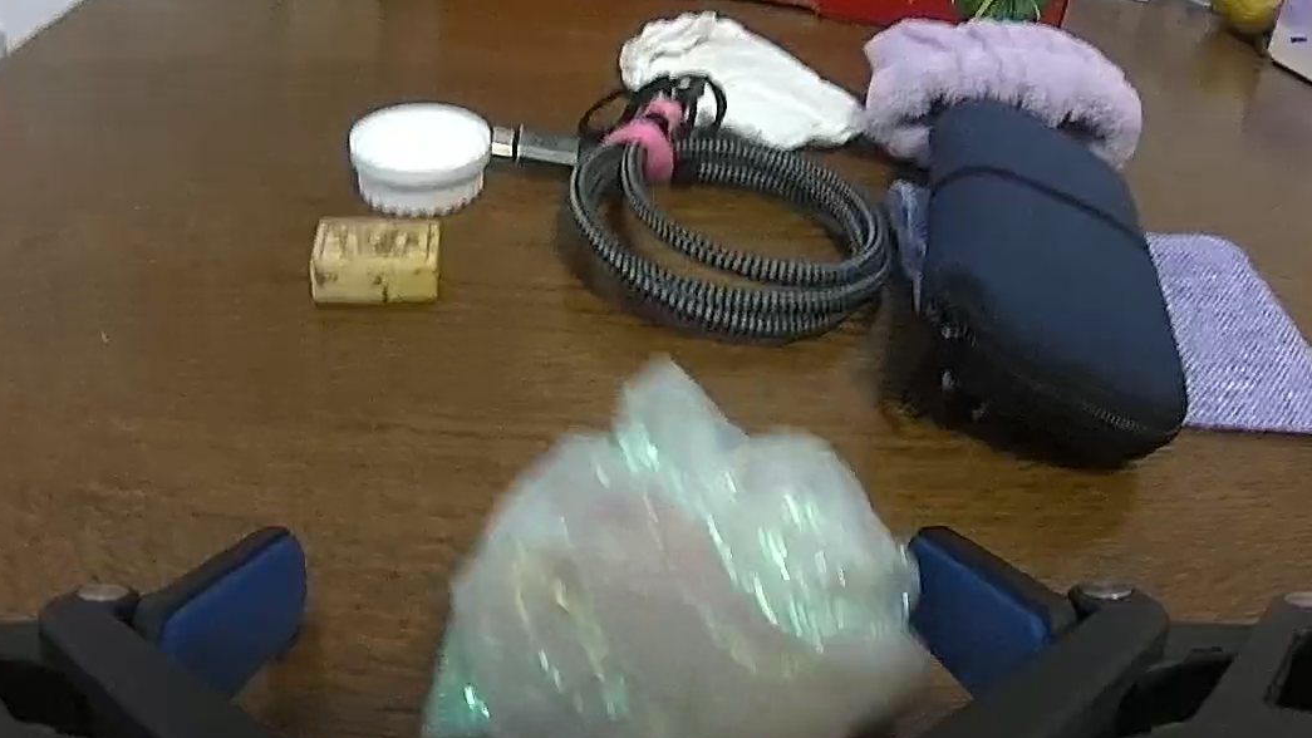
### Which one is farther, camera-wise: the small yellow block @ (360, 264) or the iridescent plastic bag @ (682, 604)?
small yellow block

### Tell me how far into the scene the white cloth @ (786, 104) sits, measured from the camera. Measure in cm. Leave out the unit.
31.9

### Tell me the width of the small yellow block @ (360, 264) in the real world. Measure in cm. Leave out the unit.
3.0

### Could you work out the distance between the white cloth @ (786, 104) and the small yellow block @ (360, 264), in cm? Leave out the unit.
16.9

